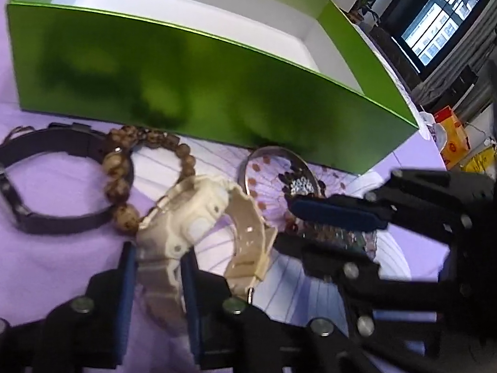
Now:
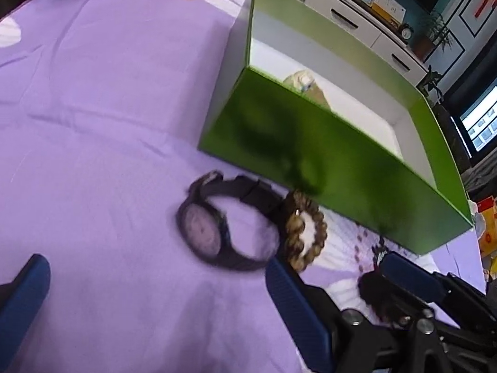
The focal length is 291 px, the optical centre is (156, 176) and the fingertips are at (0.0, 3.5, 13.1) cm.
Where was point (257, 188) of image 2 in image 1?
[74, 133]
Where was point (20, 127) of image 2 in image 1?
out of view
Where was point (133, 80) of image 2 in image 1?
out of view
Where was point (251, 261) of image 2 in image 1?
[64, 220]
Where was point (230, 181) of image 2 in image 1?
[39, 132]
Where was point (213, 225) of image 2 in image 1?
out of view
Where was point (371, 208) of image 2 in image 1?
[271, 129]
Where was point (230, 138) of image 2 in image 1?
[52, 88]
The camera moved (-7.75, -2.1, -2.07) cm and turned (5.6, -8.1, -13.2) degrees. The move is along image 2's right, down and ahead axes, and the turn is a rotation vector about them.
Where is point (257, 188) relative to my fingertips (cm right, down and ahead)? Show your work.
In image 1: (74, 133)
Lens distortion: small
With the camera's turn undone = (74, 133) rotated by (-5.6, 8.1, 13.2) degrees = (126, 150)
Shift in x = 126 - 257 = -131 px
Pixels from centre = 126 - 156 = -30 px
Depth = (focal length · move right - pixels from centre · move ahead) / shift = (291 · (-7.75) - (-30) · (-2.07)) / (-131) = (-2255.25 - 62.1) / (-131) = -2317.35 / (-131) = 17.7 cm
Right of the camera ≈ 6.4 cm
Down from the camera ≈ 0.8 cm
Offset = (right, down, depth) - fingertips = (6.4, 0.8, 17.7) - (0.0, 3.5, 13.1) = (6.4, -2.7, 4.6) cm
Would closing now pinch that exact spot? no
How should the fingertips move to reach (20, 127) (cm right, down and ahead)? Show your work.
In image 1: out of view, so can't triangulate
Estimated depth ≈ 16.8 cm
Right of the camera ≈ -8.6 cm
Down from the camera ≈ -3.1 cm
Offset = (right, down, depth) - fingertips = (-8.6, -3.1, 16.8) - (0.0, 3.5, 13.1) = (-8.6, -6.6, 3.7) cm
Would closing now pinch that exact spot? no
